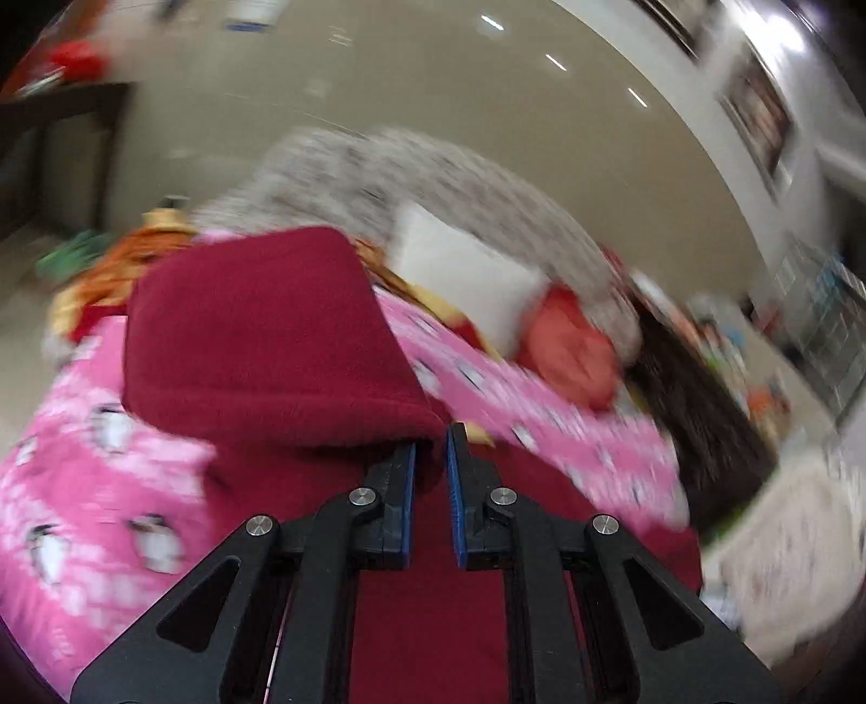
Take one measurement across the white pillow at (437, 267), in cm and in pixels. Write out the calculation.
True size ~ 38.0 cm
Edges: (391, 243), (523, 313)
Size in pixels = sqrt((523 - 391)**2 + (313 - 243)**2) = 149 px
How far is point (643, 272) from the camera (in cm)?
126.8
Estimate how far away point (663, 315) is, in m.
1.18
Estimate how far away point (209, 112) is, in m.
0.77
